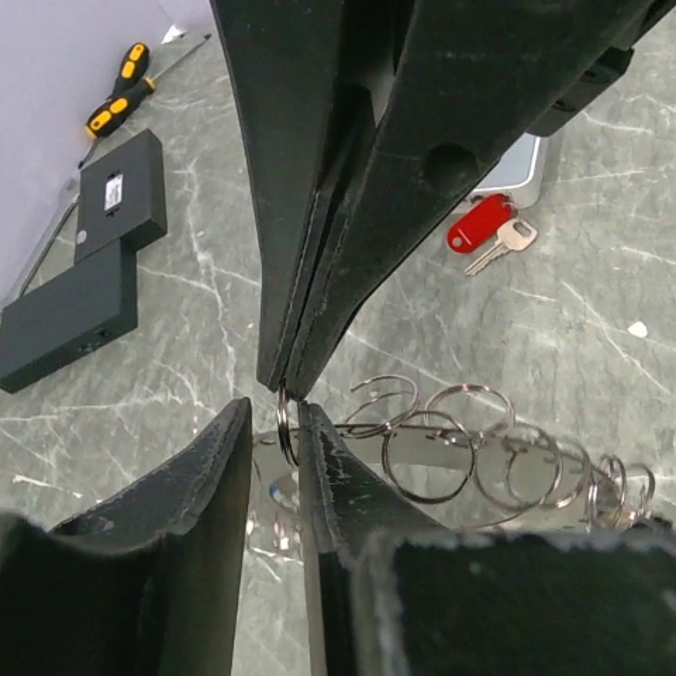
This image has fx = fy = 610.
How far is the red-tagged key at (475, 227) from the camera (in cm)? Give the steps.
True span ≈ 4.9 cm
Endpoints: (451, 248), (508, 200)
Span in the image = √((508 - 451)² + (248 - 200)²) = 75 px
Distance from the camera = focal length · true span / span in the image = 610 · 4.9 / 75 = 39.9 cm
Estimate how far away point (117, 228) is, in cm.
61.0
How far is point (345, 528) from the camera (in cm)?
7.5
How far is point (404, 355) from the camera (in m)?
0.41
